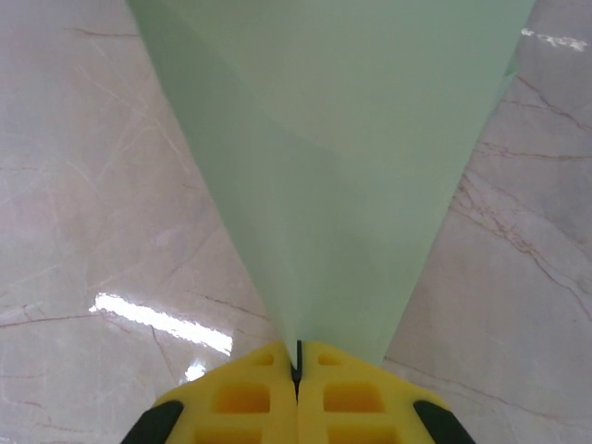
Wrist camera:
Question: I need to point straight at the mint-green paper located at [331, 116]. How much left/right, how much up/down (centimeters)?
Answer: 0.9 right / 5.5 up

Question: What's the approach-axis offset to the mint-green paper located at [331, 116] from the fingertips (centimeters)?
Answer: 3.1

